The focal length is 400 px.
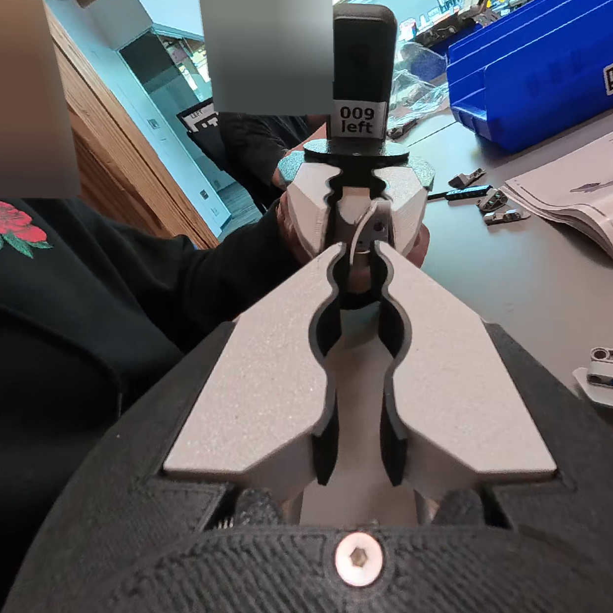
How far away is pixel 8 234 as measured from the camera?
303mm

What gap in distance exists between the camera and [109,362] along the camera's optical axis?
288mm

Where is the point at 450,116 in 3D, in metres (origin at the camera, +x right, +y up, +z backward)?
(0.294, 0.390, -0.754)

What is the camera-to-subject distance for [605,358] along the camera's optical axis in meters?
0.158

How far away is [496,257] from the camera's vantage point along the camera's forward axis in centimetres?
28.5

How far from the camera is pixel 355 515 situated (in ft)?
0.616

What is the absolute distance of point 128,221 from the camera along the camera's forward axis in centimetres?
81.9

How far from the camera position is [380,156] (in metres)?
0.244

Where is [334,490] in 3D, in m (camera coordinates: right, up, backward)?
(0.016, -0.091, -0.205)

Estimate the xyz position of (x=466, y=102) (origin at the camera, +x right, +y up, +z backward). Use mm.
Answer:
(246, 313, -561)

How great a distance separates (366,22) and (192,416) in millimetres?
246

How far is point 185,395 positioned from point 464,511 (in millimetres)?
53

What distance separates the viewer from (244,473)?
0.067 meters

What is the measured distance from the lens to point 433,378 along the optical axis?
3.07 inches

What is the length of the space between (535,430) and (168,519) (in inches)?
2.37
